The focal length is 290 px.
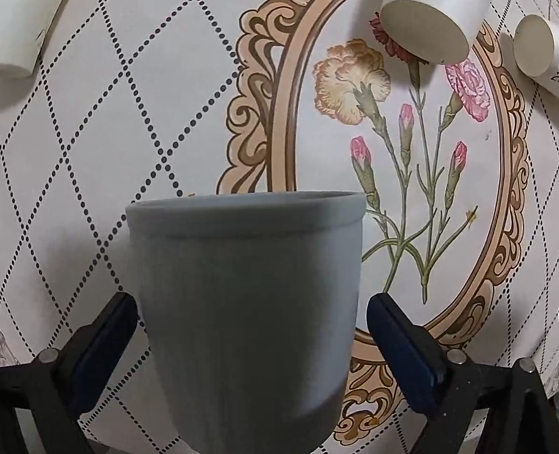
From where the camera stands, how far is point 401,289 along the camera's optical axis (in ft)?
0.519

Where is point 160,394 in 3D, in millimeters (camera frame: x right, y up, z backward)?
(-75, -112, -157)

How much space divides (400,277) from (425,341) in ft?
0.263

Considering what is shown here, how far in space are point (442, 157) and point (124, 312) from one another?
18.1cm

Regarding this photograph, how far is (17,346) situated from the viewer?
14.7 cm

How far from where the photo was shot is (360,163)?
5.84 inches

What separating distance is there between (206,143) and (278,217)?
0.302 feet

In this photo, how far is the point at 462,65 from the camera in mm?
145

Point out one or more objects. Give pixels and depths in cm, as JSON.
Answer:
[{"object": "grey cup", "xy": [248, 325], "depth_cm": 7.3}, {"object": "round flowered table", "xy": [172, 89], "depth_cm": 13.7}]

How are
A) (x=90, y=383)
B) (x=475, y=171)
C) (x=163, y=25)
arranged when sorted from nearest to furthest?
(x=90, y=383), (x=163, y=25), (x=475, y=171)

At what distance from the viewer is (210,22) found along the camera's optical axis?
13.3cm

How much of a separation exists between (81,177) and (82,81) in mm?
62

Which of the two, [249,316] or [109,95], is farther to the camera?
[109,95]

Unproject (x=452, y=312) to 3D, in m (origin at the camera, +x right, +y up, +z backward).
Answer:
(0.117, -0.058, -0.164)

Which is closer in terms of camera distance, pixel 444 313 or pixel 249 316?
pixel 249 316

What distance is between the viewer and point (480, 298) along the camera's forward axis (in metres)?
0.165

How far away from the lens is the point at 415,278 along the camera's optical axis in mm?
158

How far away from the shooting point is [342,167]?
5.82 inches
